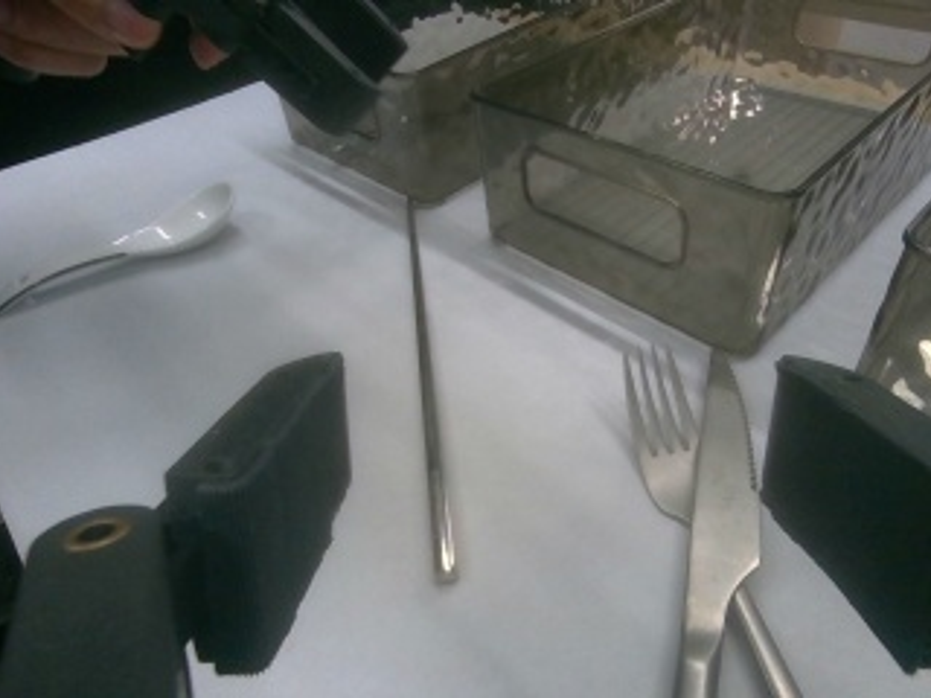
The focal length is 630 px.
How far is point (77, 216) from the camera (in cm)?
39.0
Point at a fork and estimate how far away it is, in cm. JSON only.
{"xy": [664, 428], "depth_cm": 23.6}
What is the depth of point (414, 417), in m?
0.252
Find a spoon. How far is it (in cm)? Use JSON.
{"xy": [190, 225], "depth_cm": 37.0}
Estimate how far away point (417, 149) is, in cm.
33.8
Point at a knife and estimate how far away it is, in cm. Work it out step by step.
Pixel: (725, 536)
Edge pixels: (693, 523), (757, 528)
Apparent size = √((757 − 693)² + (528 − 523)²) = 64 px
Actual size ≈ 1.9 cm
Depth = focal length × actual size ÷ apparent size = 630 × 1.9 ÷ 64 = 18.7 cm
